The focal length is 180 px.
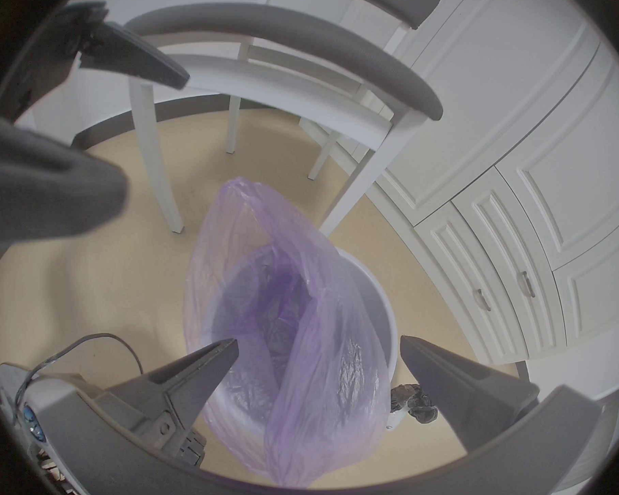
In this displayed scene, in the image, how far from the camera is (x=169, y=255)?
1.183 ft

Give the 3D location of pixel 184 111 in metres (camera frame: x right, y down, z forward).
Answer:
(-0.585, -0.633, 0.594)

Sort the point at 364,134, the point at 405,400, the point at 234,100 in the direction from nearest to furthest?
the point at 364,134, the point at 405,400, the point at 234,100

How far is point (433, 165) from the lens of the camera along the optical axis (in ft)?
1.58

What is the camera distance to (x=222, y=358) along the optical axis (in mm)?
70

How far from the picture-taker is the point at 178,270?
35.4 centimetres

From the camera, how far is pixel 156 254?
0.35m

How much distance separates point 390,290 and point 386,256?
12.9cm

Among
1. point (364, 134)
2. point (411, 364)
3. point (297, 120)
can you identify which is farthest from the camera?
point (297, 120)

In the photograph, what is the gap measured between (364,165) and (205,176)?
1.692 ft

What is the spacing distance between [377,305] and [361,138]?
8.49 inches

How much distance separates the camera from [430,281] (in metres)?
0.65

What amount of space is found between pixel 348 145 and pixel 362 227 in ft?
1.23

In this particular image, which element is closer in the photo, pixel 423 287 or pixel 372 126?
pixel 372 126

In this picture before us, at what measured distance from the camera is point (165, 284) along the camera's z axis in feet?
1.08

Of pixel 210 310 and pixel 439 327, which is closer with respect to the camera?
pixel 210 310

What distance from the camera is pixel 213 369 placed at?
6.2 cm

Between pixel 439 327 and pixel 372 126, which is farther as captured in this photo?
pixel 439 327

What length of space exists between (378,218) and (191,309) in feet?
2.34

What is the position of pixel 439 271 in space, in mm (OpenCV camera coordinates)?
(525, 96, 609)

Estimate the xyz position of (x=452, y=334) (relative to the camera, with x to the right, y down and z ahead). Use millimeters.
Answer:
(598, 364, 559)

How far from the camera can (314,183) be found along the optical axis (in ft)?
2.18

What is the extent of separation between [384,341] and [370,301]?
0.193 feet
